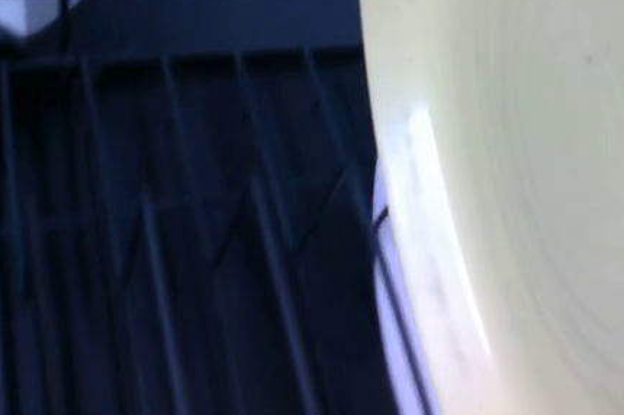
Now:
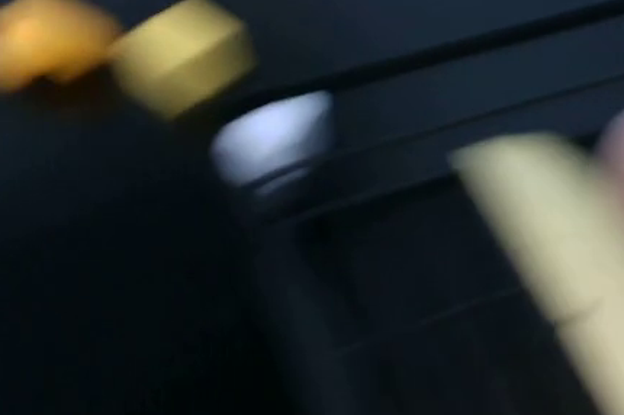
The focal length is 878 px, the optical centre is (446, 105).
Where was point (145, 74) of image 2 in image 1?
out of view
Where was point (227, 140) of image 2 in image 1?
out of view
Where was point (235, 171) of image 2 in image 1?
out of view
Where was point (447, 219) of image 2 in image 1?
[200, 106]
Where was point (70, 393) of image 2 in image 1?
out of view
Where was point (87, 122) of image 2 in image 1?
out of view
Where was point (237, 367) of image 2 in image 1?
out of view
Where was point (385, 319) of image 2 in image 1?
[98, 200]
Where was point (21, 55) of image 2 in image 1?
out of view
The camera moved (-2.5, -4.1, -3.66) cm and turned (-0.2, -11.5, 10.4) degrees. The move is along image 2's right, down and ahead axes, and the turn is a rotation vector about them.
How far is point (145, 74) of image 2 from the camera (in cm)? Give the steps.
In image 1: out of view, so can't triangulate
Estimated depth ~ 45.0 cm
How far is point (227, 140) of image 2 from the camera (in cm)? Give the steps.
In image 1: out of view, so can't triangulate
Estimated depth ~ 42.6 cm
